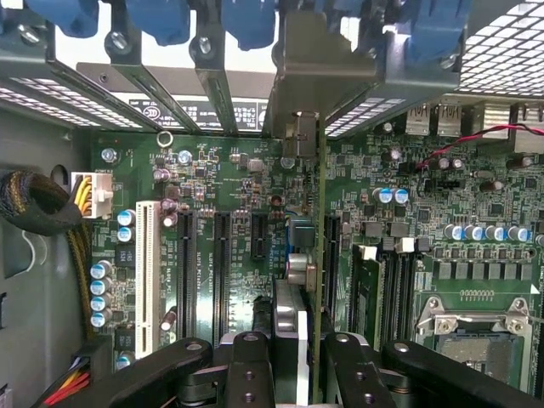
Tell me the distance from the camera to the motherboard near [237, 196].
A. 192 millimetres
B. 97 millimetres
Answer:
A.
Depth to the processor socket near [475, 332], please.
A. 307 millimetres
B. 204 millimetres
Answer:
B.
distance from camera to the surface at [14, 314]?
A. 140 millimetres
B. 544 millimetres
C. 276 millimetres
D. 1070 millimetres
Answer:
A.
